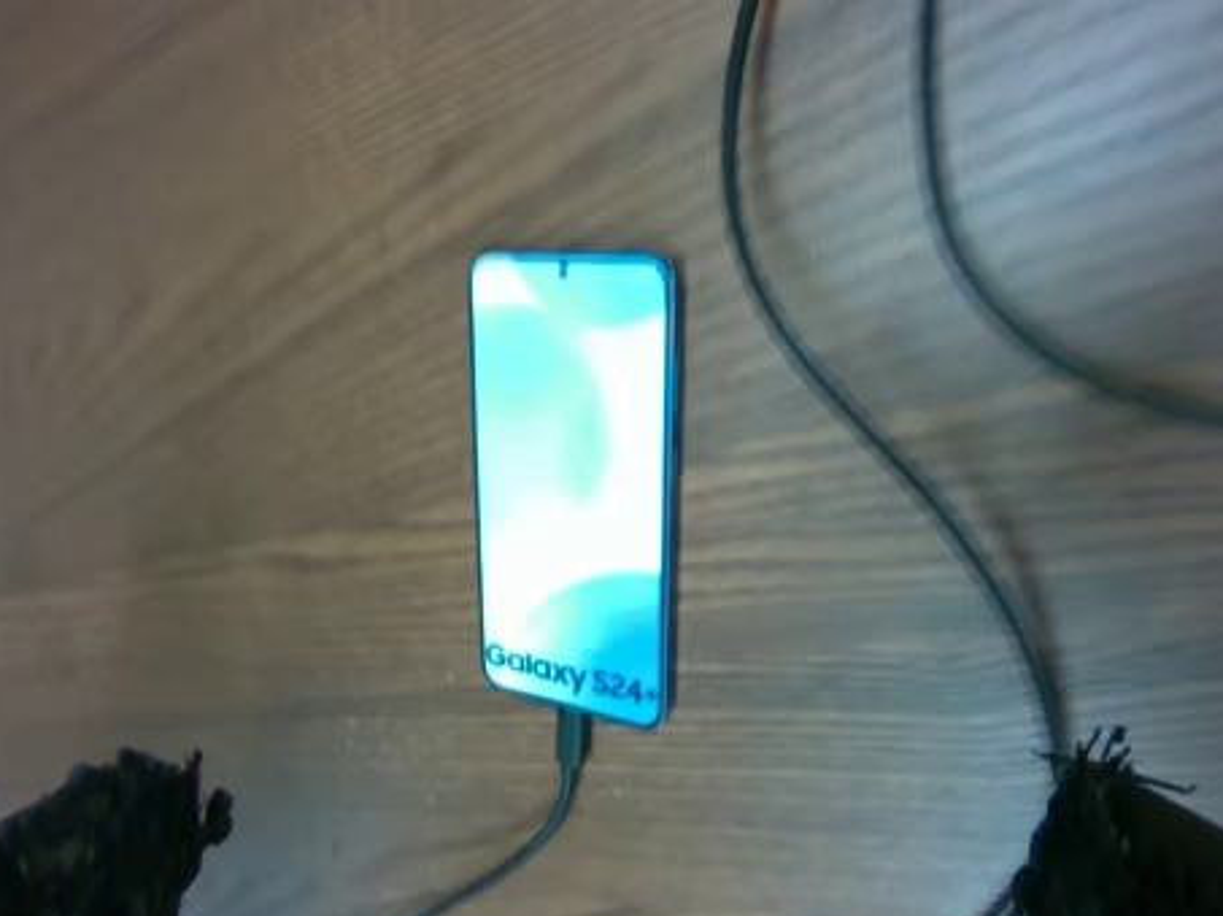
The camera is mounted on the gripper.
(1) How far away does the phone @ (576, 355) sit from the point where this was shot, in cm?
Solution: 28.3
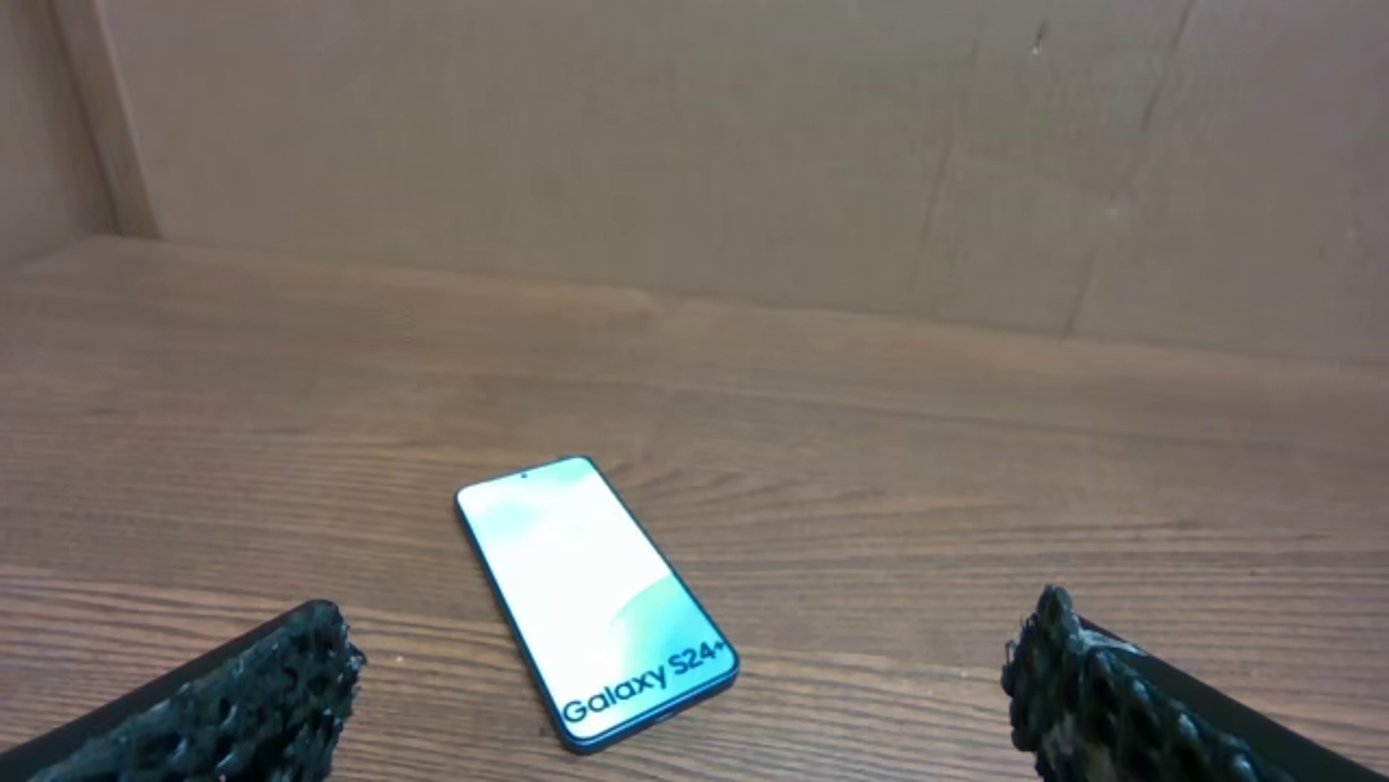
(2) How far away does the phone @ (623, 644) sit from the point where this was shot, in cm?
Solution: 28.5
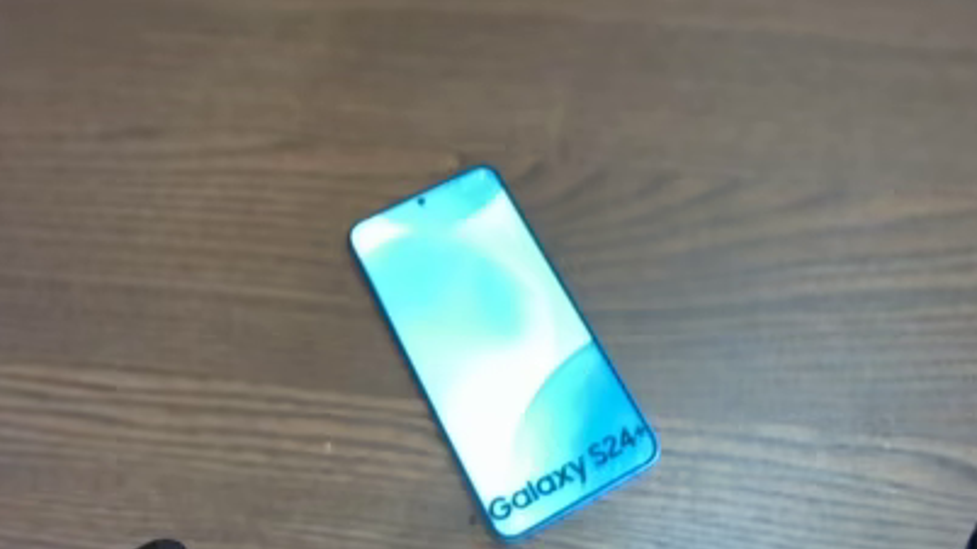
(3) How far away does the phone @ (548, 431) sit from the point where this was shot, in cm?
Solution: 32.1
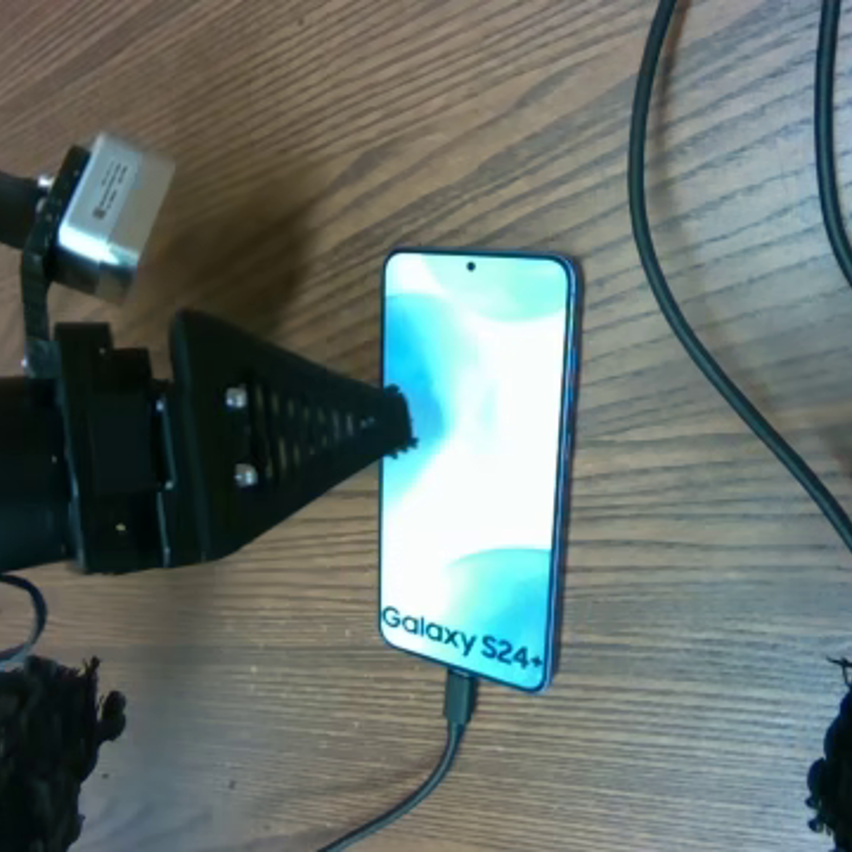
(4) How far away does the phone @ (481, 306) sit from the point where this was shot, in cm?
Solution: 26.5
